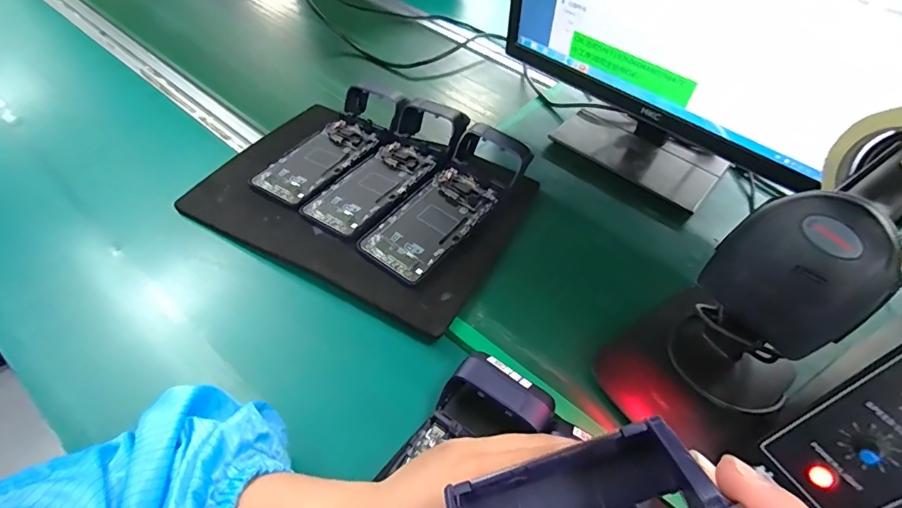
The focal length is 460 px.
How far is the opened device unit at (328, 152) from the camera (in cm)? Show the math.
Opposite edges: (276, 198), (392, 93)
True size: about 19.4 cm
Size in pixels = sqrt((392 - 276)^2 + (198 - 93)^2) = 156 px
Depth = focal length * true size / size in pixels = 460 * 19.4 / 156 = 57.2 cm
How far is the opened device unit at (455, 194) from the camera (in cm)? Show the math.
Opposite edges: (511, 138), (384, 268)
True size: about 19.7 cm
Size in pixels = sqrt((511 - 384)^2 + (268 - 138)^2) = 182 px
Depth = focal length * true size / size in pixels = 460 * 19.7 / 182 = 49.8 cm
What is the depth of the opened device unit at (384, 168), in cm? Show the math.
Opposite edges: (328, 229), (451, 107)
True size: about 19.9 cm
Size in pixels = sqrt((451 - 328)^2 + (229 - 107)^2) = 173 px
Depth = focal length * true size / size in pixels = 460 * 19.9 / 173 = 52.9 cm
